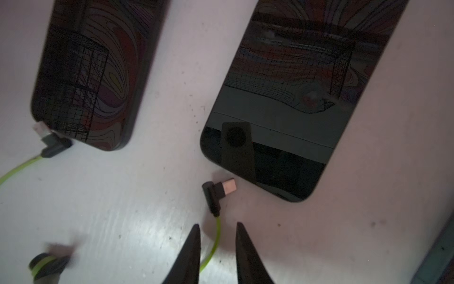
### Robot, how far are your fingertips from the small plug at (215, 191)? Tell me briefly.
2.2 cm away.

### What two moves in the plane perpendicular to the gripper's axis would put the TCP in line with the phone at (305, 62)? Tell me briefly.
You'd move 4.9 cm right and 8.5 cm up.

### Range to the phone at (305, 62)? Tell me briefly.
It's 9.2 cm away.

